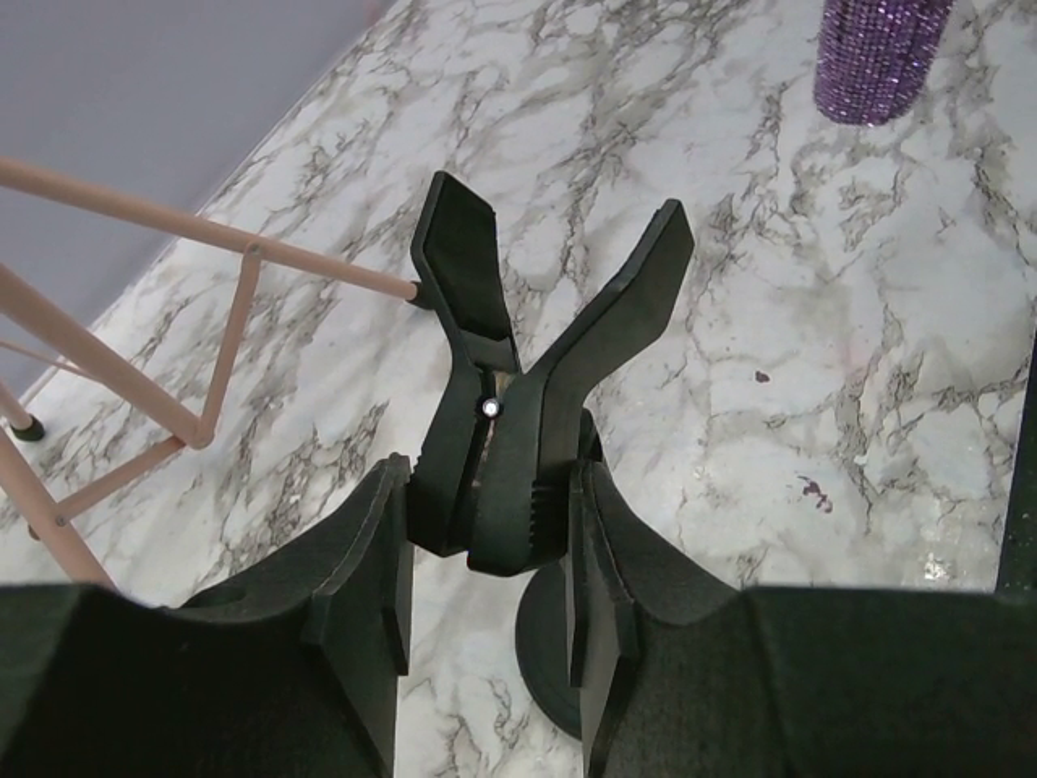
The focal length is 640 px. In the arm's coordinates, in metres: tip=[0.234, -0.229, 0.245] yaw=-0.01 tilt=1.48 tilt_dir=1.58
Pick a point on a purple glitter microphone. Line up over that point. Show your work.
Purple glitter microphone: pixel (877, 49)
Where the gripper would land: (495, 477)
Error right in the image ≈ 0.128 m
Error up in the image ≈ 0.143 m
Image right, in the arm's axes = (cos(yaw), sin(yaw)) = (cos(-0.01), sin(-0.01)) = (1.000, -0.010)
Image up, in the arm's axes = (-sin(yaw), cos(yaw)) = (0.010, 1.000)
Move = error right · image right + error up · image up = 0.128 · (1.000, -0.010) + 0.143 · (0.010, 1.000) = (0.129, 0.142) m
Goal = tip + move = (0.234, -0.229) + (0.129, 0.142) = (0.363, -0.087) m
Distance to move = √(0.129² + 0.142²) = 0.192 m
Lined up before moving (within 0.02 m)? 0.192 ≥ 0.02, so no
